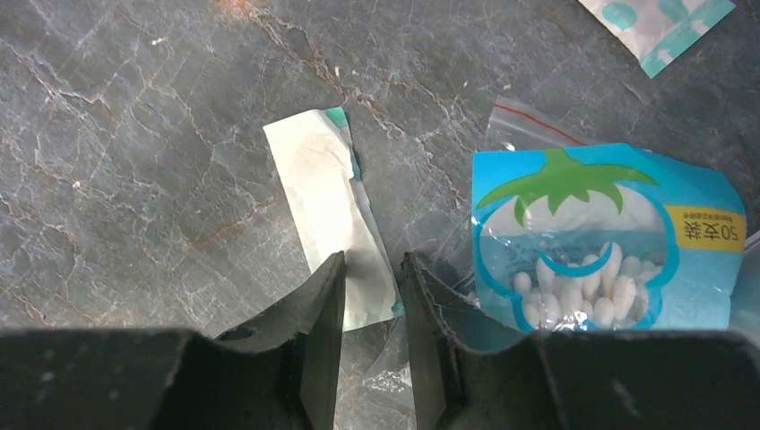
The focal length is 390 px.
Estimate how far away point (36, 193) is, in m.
0.170
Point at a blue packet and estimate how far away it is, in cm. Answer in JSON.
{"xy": [610, 224], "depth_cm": 11.8}
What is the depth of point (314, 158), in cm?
15.5
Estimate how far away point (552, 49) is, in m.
0.146
